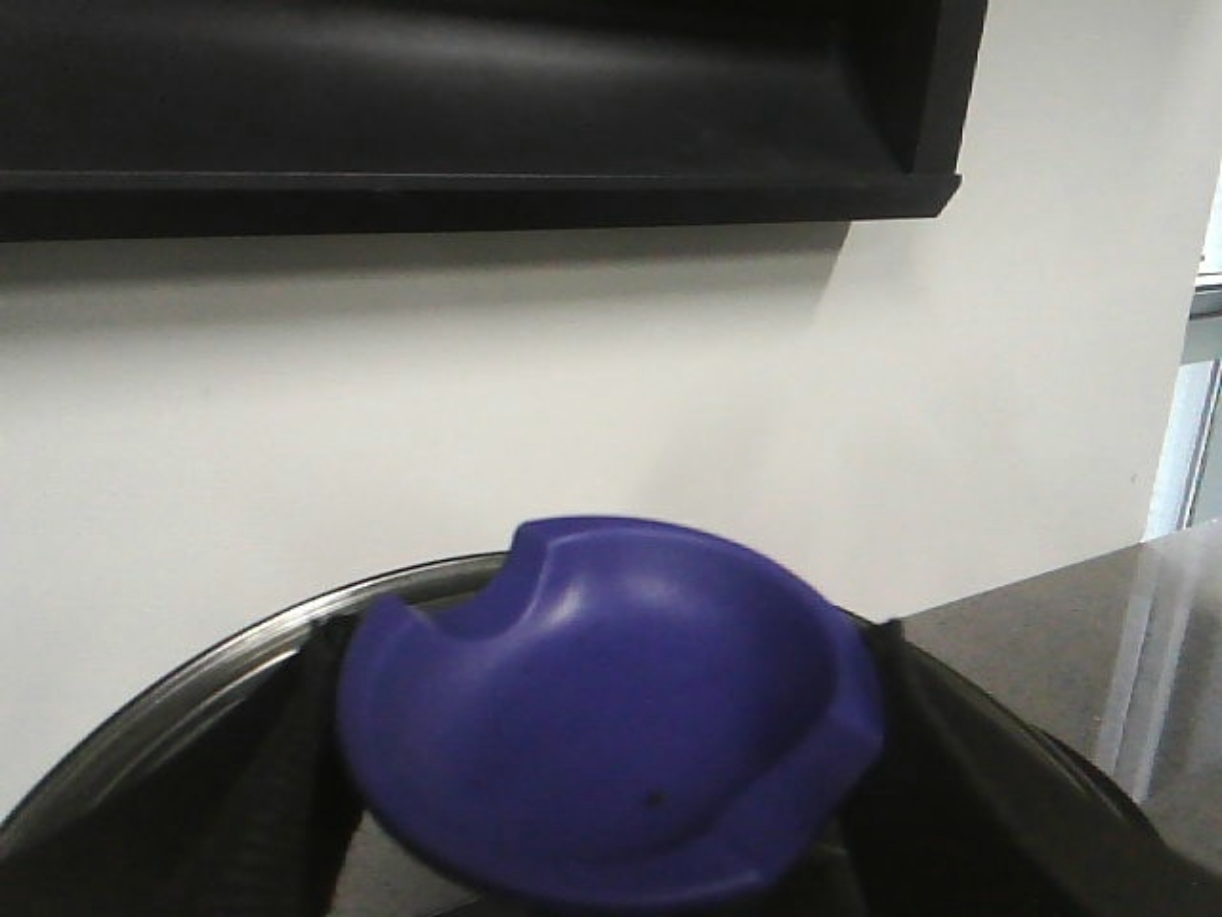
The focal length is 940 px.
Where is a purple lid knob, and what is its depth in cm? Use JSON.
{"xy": [638, 725], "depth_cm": 10.4}
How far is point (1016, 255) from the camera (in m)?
0.64
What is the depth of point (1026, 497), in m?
0.73
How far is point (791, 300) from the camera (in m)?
0.56
